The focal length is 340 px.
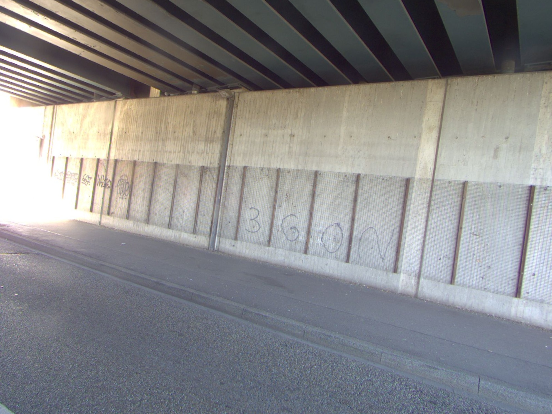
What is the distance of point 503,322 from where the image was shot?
6.22m

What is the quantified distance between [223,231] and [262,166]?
2.11m

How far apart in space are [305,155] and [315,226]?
5.78ft

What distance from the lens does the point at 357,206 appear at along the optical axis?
794 cm

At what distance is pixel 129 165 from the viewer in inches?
467

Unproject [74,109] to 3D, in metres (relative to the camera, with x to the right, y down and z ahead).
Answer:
(-8.33, -3.89, 13.76)

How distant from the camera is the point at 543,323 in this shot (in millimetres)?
6260

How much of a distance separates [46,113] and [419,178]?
15562 millimetres

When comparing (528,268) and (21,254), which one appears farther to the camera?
(21,254)

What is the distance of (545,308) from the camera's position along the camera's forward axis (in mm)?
6274

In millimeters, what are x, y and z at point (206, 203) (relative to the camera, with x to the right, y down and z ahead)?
(-2094, -102, 10056)

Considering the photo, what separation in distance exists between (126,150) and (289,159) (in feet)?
21.4

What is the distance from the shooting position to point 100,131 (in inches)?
505

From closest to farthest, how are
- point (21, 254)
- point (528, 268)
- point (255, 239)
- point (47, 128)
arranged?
1. point (528, 268)
2. point (21, 254)
3. point (255, 239)
4. point (47, 128)

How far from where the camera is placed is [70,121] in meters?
13.8

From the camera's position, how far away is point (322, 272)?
8223 millimetres

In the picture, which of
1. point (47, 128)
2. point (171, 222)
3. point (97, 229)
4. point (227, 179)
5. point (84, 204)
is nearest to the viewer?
point (227, 179)

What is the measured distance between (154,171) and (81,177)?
4.17 metres

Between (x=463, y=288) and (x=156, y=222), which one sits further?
(x=156, y=222)

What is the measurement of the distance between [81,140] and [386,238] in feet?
40.1

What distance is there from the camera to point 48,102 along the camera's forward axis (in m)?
16.2

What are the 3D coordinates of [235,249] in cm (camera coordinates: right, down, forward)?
(-114, 116, 945)

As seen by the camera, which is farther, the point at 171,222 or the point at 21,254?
the point at 171,222
